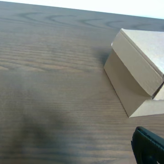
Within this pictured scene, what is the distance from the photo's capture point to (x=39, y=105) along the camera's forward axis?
250 mm

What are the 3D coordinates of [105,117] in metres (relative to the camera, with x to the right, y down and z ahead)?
(0.040, 0.063, 0.266)

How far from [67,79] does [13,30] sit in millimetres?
221

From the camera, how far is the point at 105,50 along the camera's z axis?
41.2 centimetres

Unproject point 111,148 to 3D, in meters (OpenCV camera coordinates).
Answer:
(0.044, 0.102, 0.231)

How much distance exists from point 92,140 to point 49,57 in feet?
0.679

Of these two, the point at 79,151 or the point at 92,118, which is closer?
the point at 79,151

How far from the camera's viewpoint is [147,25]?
1.974 feet

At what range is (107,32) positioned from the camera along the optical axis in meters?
0.488

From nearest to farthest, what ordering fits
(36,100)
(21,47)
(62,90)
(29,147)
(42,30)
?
(29,147) < (36,100) < (62,90) < (21,47) < (42,30)

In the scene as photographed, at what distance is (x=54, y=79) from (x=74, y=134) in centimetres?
11.8

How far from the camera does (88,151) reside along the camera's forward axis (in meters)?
0.219

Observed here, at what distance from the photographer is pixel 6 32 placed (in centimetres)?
36.9

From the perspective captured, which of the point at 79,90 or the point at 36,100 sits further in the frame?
the point at 79,90

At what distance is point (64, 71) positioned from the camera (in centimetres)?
32.1

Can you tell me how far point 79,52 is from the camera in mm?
381

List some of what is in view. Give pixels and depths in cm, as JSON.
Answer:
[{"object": "container", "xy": [157, 73], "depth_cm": 21.1}]

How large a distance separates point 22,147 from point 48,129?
0.045 metres
